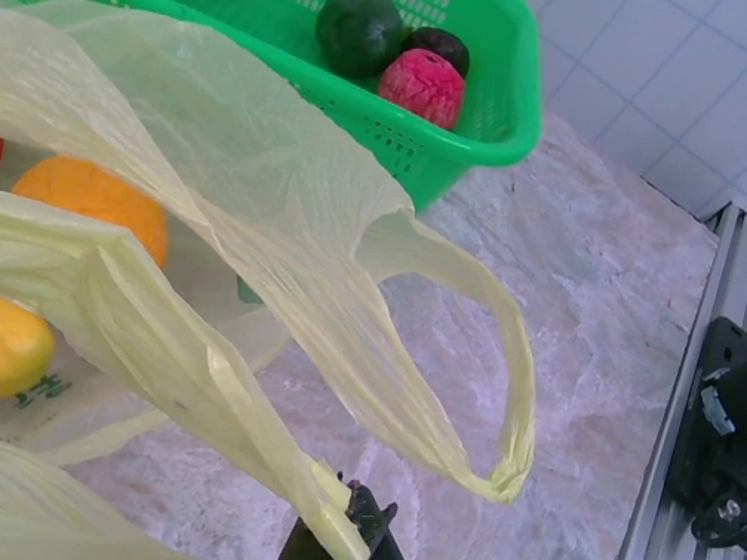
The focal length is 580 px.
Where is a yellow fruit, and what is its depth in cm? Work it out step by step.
Location: (67, 182)
Opposite edges: (32, 167), (166, 234)
Span in pixels = sqrt((166 - 32)**2 + (234 - 167)**2) = 150 px
True span ~ 6.5 cm
Depth = focal length * true span / span in pixels = 580 * 6.5 / 150 = 25.1 cm
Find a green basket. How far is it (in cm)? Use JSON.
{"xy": [264, 9], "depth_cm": 49.7}
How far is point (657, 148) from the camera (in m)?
0.630
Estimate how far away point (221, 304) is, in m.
0.318
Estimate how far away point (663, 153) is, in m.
0.630
